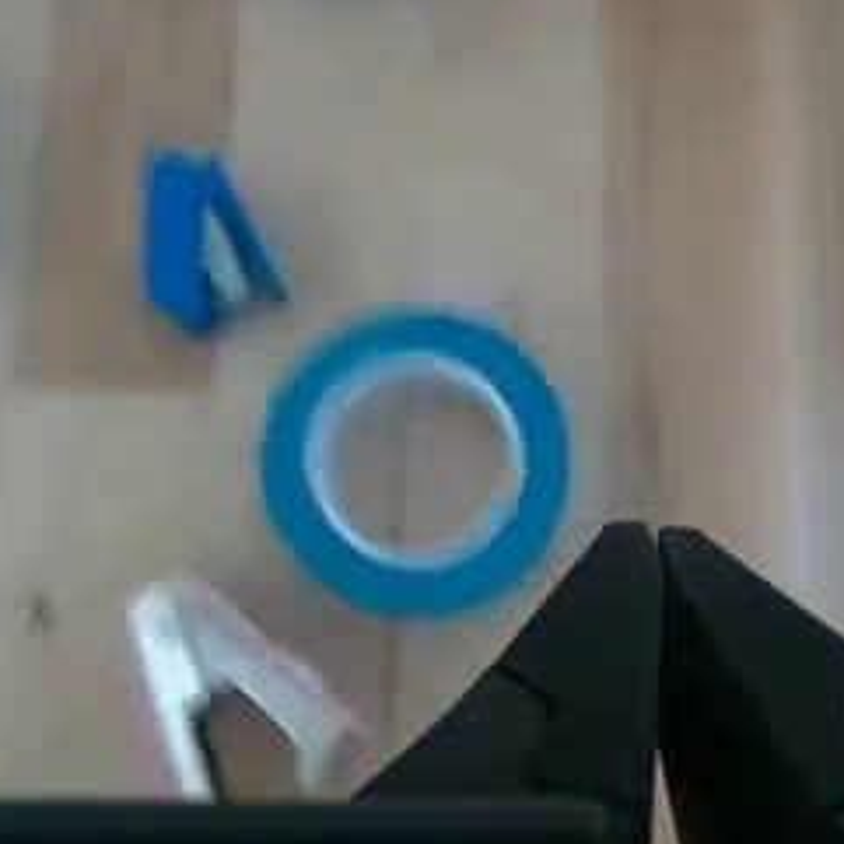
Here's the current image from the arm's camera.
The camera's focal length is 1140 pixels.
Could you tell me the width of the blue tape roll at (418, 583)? 6.1 cm
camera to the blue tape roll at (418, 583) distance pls 22.1 cm
